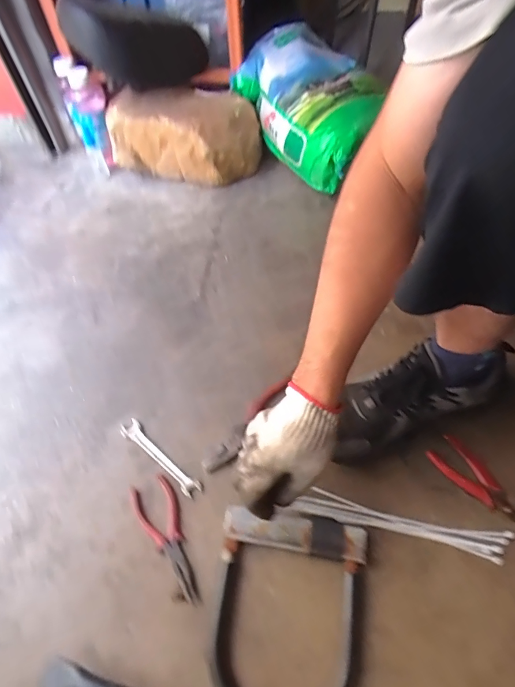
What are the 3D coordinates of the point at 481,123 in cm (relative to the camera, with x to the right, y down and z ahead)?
(12.3, -12.1, 22.5)

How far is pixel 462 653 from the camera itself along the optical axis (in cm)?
42.3

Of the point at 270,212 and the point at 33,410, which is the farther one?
the point at 270,212

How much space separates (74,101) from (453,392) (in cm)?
97.5

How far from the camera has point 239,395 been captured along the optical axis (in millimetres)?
601

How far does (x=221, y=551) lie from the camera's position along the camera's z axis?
1.583ft

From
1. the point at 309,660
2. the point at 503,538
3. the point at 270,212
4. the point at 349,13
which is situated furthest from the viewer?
the point at 349,13

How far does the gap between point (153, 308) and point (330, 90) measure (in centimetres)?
55.9

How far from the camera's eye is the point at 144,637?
1.483ft

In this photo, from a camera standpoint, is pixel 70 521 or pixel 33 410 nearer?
pixel 70 521

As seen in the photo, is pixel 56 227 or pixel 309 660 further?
pixel 56 227

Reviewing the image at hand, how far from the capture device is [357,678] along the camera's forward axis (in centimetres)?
41.2

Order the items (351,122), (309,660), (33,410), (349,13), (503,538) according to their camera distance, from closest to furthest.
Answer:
(309,660)
(503,538)
(33,410)
(351,122)
(349,13)

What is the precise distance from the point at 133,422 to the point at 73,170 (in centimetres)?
74.3

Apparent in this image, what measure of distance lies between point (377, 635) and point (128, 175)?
3.123 feet

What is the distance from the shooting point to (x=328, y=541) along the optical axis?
471 mm

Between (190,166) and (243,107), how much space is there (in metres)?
0.18

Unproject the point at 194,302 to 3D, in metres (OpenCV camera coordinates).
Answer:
(-0.113, -0.074, 0.734)

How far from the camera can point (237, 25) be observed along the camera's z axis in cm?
91.3

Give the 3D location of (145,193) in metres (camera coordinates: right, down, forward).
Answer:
(-0.252, -0.336, 0.919)

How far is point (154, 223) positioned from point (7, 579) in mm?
658

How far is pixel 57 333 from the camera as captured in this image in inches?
27.87

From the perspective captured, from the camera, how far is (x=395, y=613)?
0.44 meters
